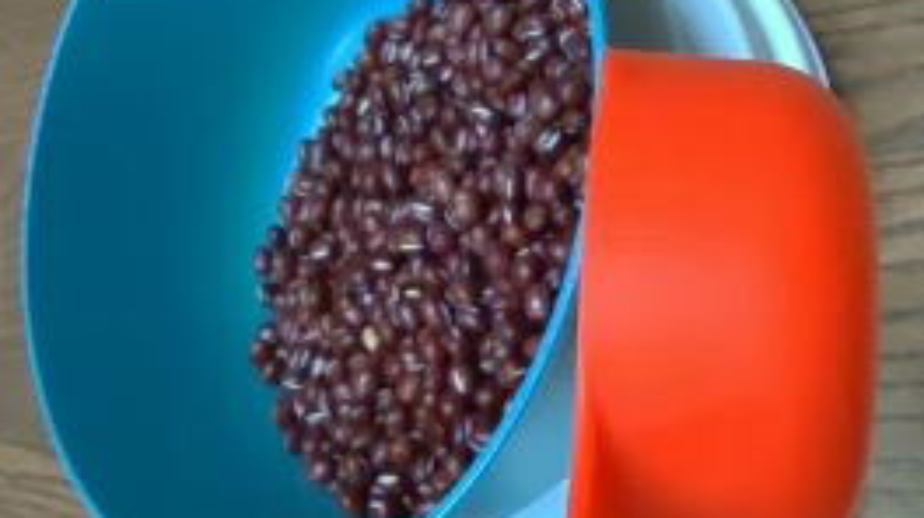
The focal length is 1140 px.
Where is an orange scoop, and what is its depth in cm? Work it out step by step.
Pixel: (726, 222)
Opposite edges: (578, 423), (865, 444)
Apparent size = sqrt((865 - 578)^2 + (444 - 423)^2) = 288 px
Real size ≈ 2.9 cm
Distance from the camera = focal length * real size / apparent size = 1140 * 2.9 / 288 = 11.5 cm
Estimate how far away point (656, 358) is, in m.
0.106
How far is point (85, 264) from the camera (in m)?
0.271
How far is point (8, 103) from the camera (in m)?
0.485
